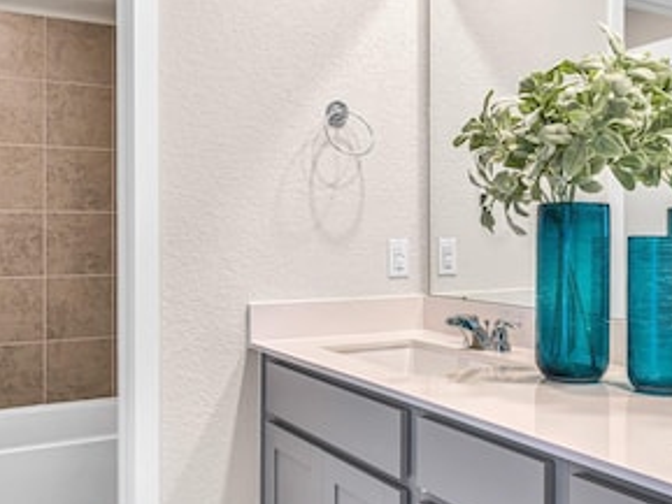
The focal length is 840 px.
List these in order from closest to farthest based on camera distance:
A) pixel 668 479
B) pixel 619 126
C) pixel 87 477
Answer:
pixel 668 479
pixel 619 126
pixel 87 477

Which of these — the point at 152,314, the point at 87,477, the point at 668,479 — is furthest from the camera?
the point at 87,477

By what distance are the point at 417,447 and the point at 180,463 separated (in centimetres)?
84

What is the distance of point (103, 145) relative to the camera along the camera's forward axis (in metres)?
3.85

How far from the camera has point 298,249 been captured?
2.26 metres

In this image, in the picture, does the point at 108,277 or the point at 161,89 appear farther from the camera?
the point at 108,277

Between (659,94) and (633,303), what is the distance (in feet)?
1.25

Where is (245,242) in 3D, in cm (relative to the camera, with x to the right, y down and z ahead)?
(-23, -2, 219)

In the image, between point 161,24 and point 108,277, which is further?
point 108,277

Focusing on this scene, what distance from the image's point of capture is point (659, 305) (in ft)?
4.79

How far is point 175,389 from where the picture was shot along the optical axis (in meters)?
2.09

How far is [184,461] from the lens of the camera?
2.09 meters

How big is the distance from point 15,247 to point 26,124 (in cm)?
52

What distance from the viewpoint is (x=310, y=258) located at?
89.5 inches

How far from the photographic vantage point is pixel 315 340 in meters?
2.23

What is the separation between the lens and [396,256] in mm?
2410

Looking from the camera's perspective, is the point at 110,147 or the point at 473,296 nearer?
the point at 473,296

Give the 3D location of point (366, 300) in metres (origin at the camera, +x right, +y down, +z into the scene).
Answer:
(0.09, 0.14, 2.35)

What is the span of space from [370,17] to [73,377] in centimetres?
218

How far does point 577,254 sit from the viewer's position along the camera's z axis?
1.60 meters

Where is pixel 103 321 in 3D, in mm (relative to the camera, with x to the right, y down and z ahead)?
(-1035, 323, 3794)

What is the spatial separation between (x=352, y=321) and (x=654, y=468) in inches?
54.4

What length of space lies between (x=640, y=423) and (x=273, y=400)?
3.53 feet
